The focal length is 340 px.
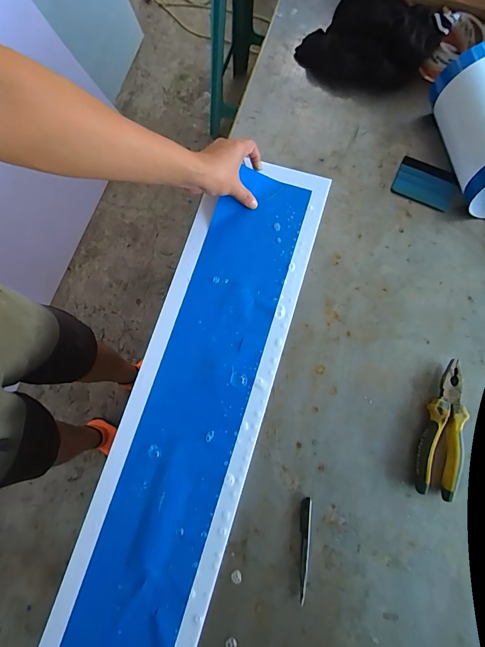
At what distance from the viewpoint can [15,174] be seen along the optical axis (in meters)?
1.164

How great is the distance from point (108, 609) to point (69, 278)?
1.163 m

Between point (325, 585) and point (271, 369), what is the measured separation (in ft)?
0.978

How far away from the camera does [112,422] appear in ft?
3.976

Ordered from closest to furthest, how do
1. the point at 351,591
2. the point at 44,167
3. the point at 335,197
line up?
1. the point at 44,167
2. the point at 351,591
3. the point at 335,197

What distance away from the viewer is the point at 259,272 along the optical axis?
1.801ft

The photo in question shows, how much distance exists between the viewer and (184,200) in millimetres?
1387

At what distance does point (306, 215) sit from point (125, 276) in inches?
37.75

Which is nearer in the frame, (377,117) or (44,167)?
(44,167)

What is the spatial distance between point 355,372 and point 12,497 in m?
1.282

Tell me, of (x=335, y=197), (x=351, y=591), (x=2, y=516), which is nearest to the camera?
(x=351, y=591)

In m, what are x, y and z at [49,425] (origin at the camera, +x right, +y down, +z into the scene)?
(-0.425, 0.224, 0.757)

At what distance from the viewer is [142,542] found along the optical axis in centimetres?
47.5

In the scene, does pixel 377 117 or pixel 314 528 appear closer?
pixel 314 528

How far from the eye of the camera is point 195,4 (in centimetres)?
155.7

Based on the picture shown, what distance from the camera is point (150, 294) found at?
4.346 feet

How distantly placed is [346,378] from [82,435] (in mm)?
845

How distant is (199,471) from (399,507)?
0.942ft

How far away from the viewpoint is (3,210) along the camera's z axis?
3.916 ft

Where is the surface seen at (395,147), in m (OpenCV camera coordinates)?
(0.268, -0.307, 0.599)

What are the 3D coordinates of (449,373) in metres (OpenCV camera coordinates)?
(0.302, 0.074, 0.502)

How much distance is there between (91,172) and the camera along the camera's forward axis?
0.383 m
